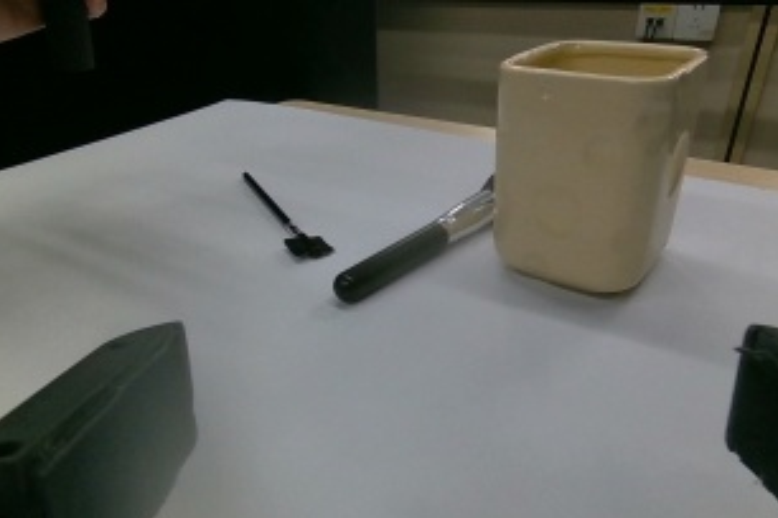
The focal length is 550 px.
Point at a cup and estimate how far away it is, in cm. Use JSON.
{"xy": [598, 97], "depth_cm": 23.1}
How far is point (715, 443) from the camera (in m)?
0.203
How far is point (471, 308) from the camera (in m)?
0.284
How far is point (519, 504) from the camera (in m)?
0.187
